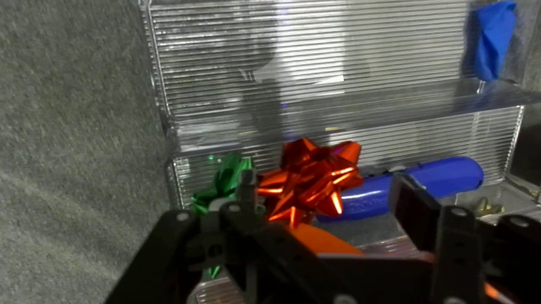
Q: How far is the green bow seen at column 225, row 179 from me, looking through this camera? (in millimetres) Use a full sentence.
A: Seen from the camera, the green bow seen at column 225, row 179 lies at a depth of 161 millimetres.
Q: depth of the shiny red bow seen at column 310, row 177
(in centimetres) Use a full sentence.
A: Relative to the camera, the shiny red bow seen at column 310, row 177 sits at a depth of 15.8 centimetres.
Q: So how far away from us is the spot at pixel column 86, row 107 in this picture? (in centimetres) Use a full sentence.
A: Measured from the camera, the spot at pixel column 86, row 107 is 18.9 centimetres away.
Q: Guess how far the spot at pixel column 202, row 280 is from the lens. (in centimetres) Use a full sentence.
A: The depth of the spot at pixel column 202, row 280 is 16.5 centimetres.
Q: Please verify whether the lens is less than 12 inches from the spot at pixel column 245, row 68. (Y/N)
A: Y
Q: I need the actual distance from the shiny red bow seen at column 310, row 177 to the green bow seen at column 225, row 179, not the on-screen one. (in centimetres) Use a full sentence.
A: Taking depth into account, the shiny red bow seen at column 310, row 177 and the green bow seen at column 225, row 179 are 4.4 centimetres apart.
